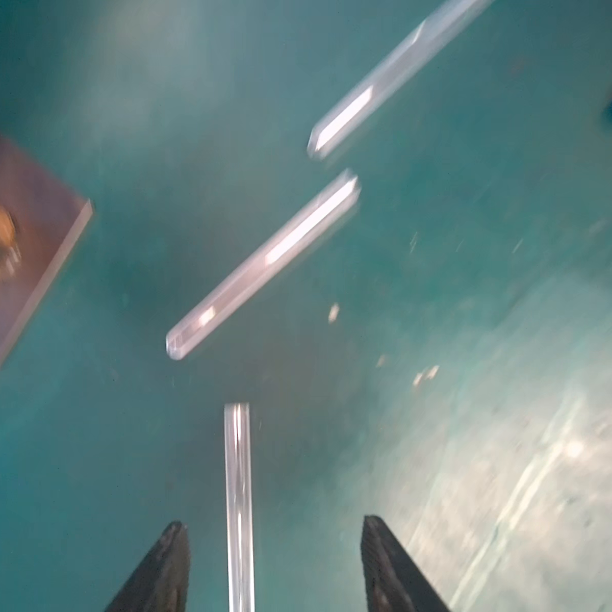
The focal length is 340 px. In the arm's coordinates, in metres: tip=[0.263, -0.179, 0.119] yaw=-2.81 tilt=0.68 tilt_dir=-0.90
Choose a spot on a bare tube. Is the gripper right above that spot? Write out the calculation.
Bare tube: at (335, 200)
Going straight down, the gripper lands at: (321, 460)
Offset right in the picture ≈ 0.013 m
Offset up in the picture ≈ 0.142 m
Picture right, in the arm's axes = (cos(yaw), sin(yaw)) = (cos(-2.81), sin(-2.81)) = (-0.946, -0.326)
Picture up, in the arm's axes = (-sin(yaw), cos(yaw)) = (0.326, -0.946)
Move = offset right × picture right + offset up × picture up = 0.013 × (-0.946, -0.326) + 0.142 × (0.326, -0.946) = (0.034, -0.139) m
Goal = tip + move = (0.263, -0.179) + (0.034, -0.139) = (0.297, -0.318) m
Length of the move = √(0.034² + (-0.139)²) = 0.143 m
Lined up (within 0.02 m)? 0.143 ≥ 0.02, so no
